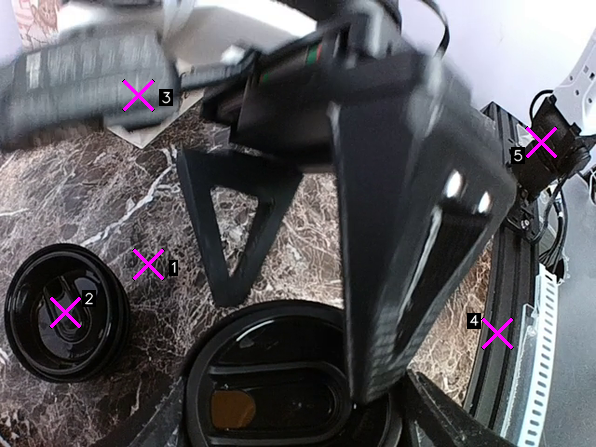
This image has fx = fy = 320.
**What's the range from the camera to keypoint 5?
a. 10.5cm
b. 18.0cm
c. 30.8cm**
c

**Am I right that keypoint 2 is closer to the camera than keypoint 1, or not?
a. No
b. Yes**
b

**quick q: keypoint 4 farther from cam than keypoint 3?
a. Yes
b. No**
a

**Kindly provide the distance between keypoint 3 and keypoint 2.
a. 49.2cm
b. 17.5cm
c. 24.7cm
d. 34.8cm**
b

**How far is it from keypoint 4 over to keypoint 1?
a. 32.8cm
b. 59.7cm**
a

